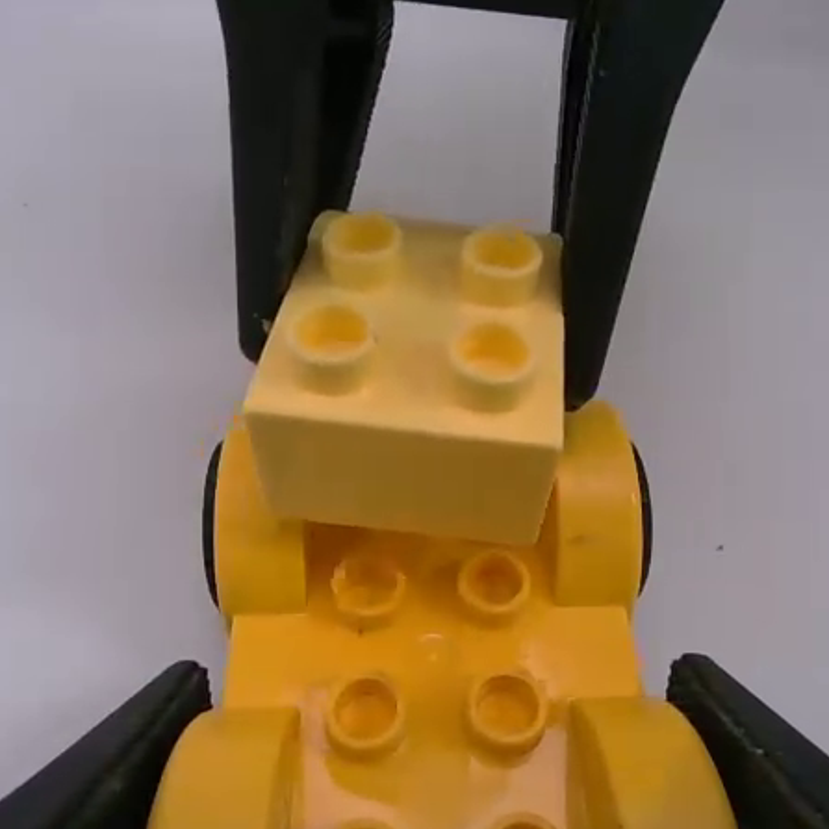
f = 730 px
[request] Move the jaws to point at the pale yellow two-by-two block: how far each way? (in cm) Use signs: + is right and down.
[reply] [-0.4, -4.5]
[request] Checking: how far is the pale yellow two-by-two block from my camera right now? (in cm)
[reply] 7.8
